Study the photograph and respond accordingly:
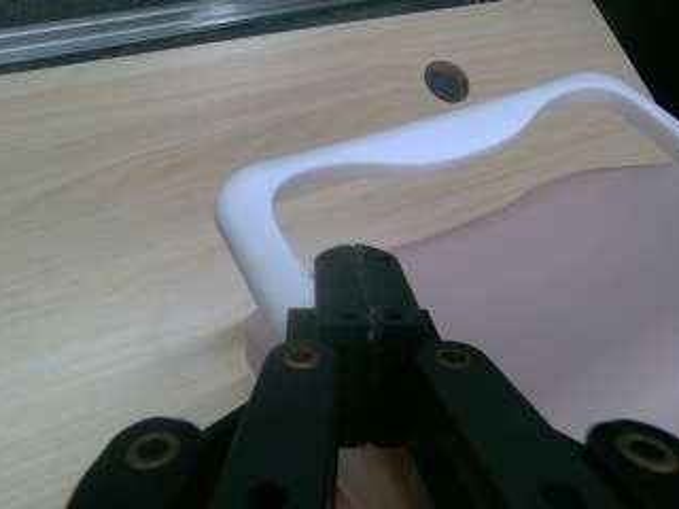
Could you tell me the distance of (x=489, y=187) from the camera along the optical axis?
0.44 meters

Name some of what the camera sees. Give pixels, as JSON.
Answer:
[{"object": "white carrying handle", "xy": [410, 153]}]

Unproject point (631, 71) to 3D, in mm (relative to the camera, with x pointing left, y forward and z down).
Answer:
(-335, 551, -212)

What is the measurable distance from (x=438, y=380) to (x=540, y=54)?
543 mm

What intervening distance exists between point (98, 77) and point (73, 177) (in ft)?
0.30

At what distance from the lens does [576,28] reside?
543 mm

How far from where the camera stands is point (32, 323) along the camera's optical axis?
29.6 centimetres

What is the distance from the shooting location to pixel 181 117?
37.2 centimetres

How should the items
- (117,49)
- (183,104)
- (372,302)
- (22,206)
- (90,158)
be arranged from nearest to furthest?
(372,302)
(22,206)
(90,158)
(183,104)
(117,49)

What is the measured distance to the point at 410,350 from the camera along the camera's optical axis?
8.2 cm

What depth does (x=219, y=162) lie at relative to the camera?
370 mm

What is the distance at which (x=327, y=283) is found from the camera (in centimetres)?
9.5

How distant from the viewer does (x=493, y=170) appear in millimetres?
446

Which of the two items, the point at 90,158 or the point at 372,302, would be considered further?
the point at 90,158

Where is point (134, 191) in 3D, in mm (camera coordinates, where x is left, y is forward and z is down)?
(157, 343, -48)

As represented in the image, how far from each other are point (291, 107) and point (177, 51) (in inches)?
4.31

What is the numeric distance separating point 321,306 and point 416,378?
22 millimetres

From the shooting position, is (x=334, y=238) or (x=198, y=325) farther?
(x=334, y=238)
